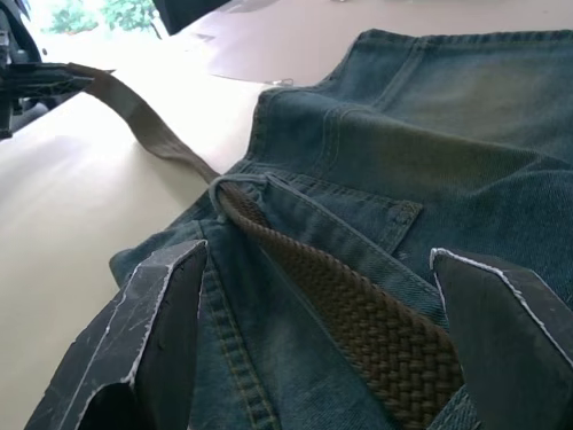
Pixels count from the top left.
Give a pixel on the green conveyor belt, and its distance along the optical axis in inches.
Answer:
Not in this picture.
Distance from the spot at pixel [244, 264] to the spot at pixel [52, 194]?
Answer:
~11.3 inches.
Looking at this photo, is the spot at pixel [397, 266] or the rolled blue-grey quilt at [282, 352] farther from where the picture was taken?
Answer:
Not found.
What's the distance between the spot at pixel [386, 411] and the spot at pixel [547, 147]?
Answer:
~6.3 inches.
